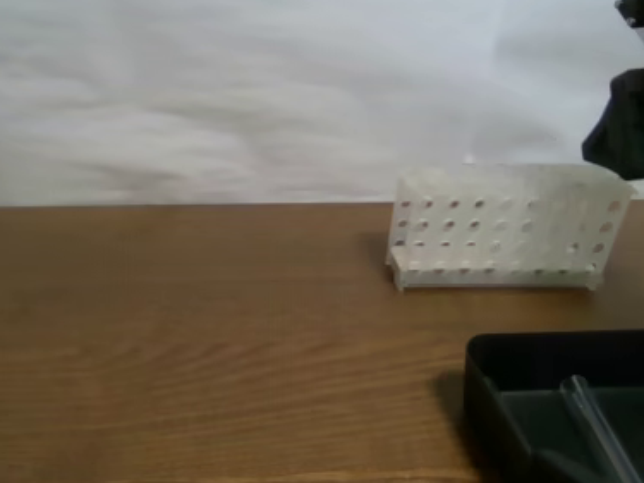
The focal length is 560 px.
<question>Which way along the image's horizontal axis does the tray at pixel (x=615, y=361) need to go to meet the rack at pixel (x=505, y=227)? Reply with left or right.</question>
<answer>Left</answer>
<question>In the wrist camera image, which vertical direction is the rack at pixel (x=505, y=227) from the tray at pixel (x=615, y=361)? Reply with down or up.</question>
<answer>Up</answer>
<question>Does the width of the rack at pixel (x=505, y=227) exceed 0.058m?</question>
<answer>Yes</answer>
